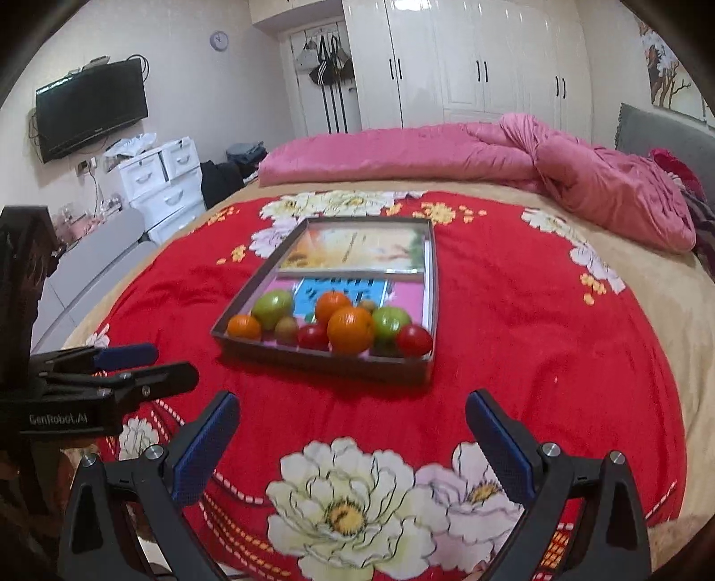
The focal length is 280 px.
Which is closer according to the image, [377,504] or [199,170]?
[377,504]

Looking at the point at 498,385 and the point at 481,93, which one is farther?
the point at 481,93

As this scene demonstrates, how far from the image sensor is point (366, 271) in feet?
1.154

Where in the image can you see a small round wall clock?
[219, 40]

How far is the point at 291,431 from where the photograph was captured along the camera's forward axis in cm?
21.2

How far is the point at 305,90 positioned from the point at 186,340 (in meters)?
3.575

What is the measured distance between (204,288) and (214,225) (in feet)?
0.913

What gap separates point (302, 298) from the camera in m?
0.340

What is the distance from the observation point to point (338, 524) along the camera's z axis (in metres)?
0.152

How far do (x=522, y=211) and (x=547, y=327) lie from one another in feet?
1.085

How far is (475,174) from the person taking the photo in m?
0.671

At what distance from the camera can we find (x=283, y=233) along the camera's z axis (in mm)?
495

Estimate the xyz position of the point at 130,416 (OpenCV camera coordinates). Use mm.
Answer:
(-266, 123, 226)

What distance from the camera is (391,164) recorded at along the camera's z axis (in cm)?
71.0

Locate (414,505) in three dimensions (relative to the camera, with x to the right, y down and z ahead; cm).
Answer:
(4.1, 13.4, 15.3)

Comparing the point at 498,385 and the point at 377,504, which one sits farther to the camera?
the point at 498,385

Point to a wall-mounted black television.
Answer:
[91,109]

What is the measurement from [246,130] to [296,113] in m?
1.027

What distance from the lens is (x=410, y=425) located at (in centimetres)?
20.3
